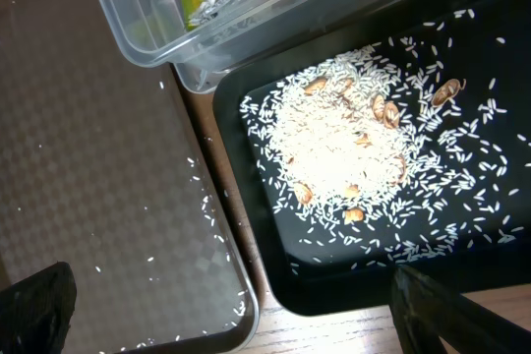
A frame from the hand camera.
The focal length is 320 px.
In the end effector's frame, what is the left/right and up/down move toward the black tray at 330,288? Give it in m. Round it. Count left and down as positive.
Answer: (-0.08, 0.12)
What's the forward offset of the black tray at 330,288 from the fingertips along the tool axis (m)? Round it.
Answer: 0.12
